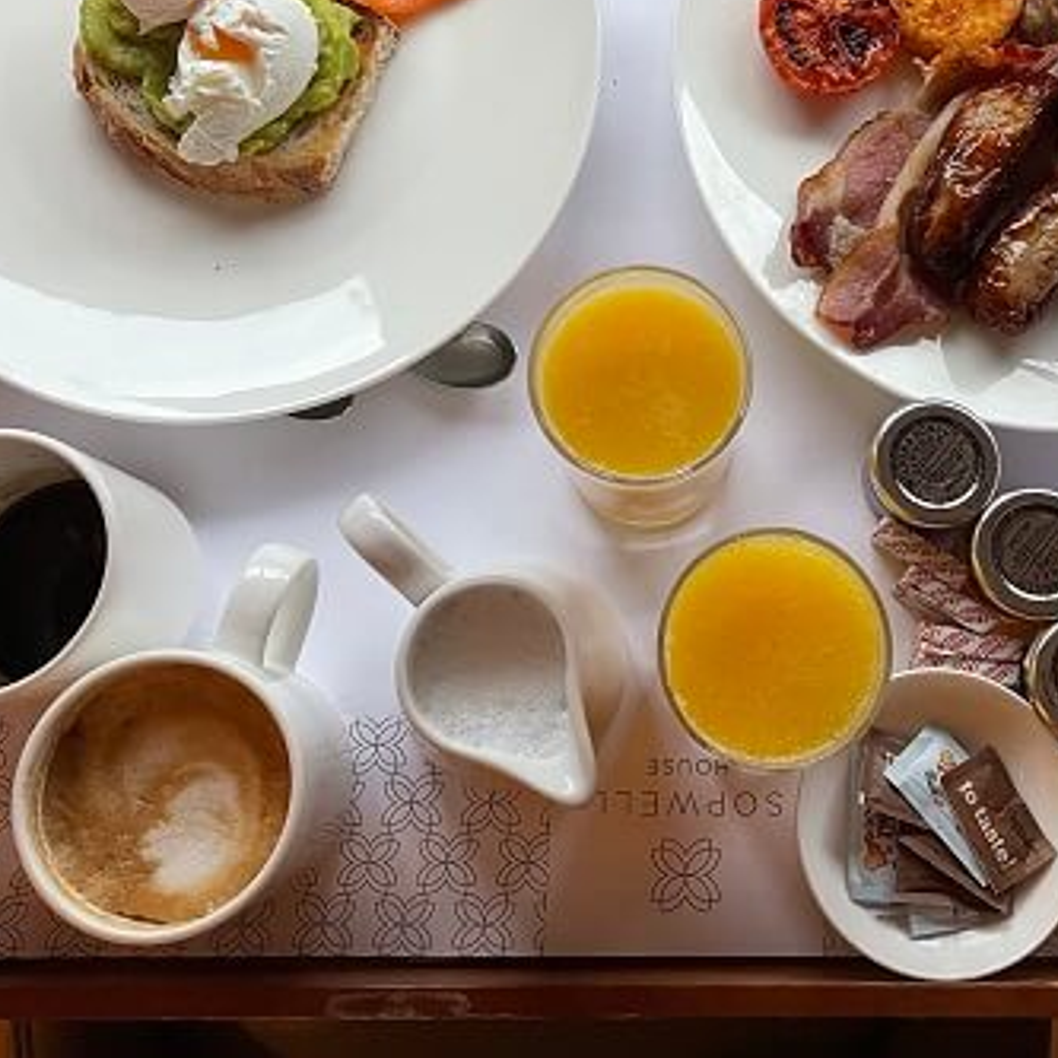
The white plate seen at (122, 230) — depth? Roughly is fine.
Around 87 cm.
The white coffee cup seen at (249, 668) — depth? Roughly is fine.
Around 76 cm.
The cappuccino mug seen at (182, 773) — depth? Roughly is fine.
Around 77 cm.
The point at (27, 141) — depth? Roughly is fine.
Around 88 cm.
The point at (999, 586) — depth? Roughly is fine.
Around 81 cm.
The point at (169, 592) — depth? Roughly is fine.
Around 80 cm.
